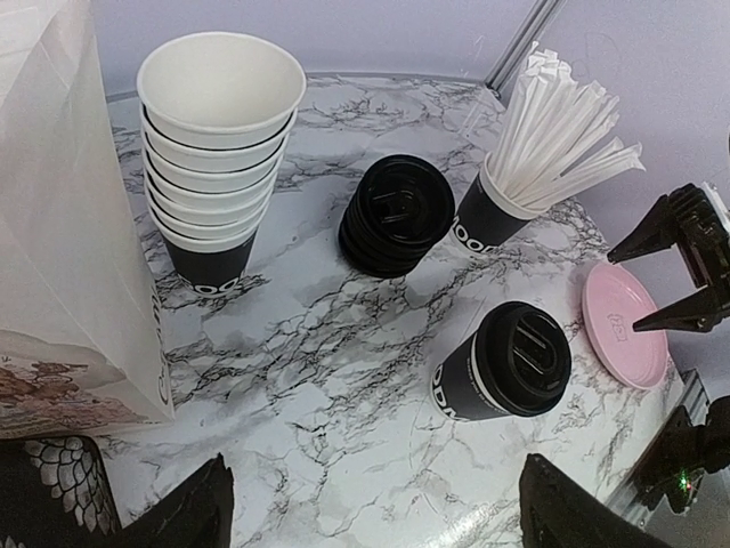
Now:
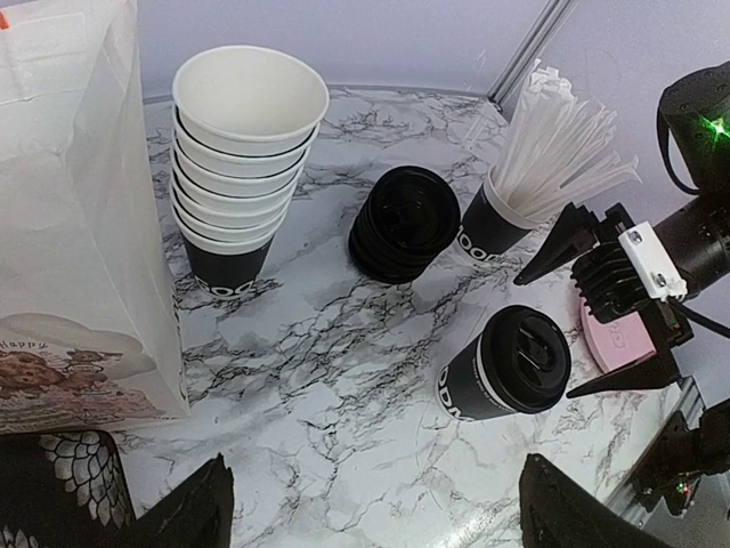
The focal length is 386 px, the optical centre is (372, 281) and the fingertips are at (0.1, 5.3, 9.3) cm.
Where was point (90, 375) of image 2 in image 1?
[61, 385]
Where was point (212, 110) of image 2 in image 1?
[180, 102]
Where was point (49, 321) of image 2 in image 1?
[6, 336]
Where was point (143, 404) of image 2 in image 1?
[122, 411]
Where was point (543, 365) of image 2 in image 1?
[541, 366]
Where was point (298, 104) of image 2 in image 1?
[271, 92]
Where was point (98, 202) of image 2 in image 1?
[34, 211]
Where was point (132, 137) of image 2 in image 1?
[90, 136]
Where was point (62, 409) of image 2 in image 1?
[42, 416]
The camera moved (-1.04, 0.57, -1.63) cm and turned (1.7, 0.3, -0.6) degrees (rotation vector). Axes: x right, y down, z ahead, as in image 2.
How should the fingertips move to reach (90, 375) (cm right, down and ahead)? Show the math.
Same point in image 1: (61, 385)
Lens distortion: too large to triangulate
Estimated depth: about 15.6 cm
Right of the camera: about -14.3 cm
Down from the camera: about 4.7 cm
From the fingertips = (right, down, depth) - fingertips = (-14.3, 4.7, 15.6) - (0.1, 5.3, 9.3) = (-14.4, -0.6, 6.3) cm
Would the fingertips close on that exact spot? no
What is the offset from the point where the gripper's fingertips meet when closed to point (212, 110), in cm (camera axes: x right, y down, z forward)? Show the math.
Same point in image 1: (180, 102)
Lens distortion: too large to triangulate
Estimated depth: about 21.3 cm
Right of the camera: about -10.1 cm
Down from the camera: about -10.8 cm
From the fingertips = (right, down, depth) - fingertips = (-10.1, -10.8, 21.3) - (0.1, 5.3, 9.3) = (-10.2, -16.1, 12.0) cm
Would the fingertips close on that exact spot? no
